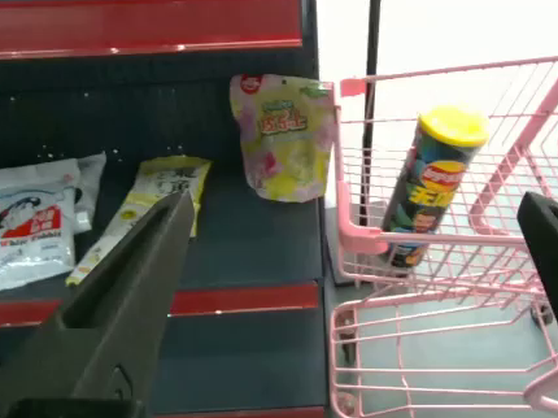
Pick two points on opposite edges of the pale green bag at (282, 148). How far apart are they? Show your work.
True span ≈ 20.0 cm
Endpoints: (282, 75), (282, 200)
Apparent span = 200 − 75 = 125 px
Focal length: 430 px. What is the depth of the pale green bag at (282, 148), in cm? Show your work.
Distance from the camera = focal length × true span ÷ apparent span = 430 × 20.0 ÷ 125 = 68.8 cm
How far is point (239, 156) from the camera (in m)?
0.801
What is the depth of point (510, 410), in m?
1.011
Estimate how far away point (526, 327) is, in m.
1.171
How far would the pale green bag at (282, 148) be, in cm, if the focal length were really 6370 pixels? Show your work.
Distance from the camera = focal length × true span ÷ apparent span = 6370 × 20.0 ÷ 125 = 1019.2 cm
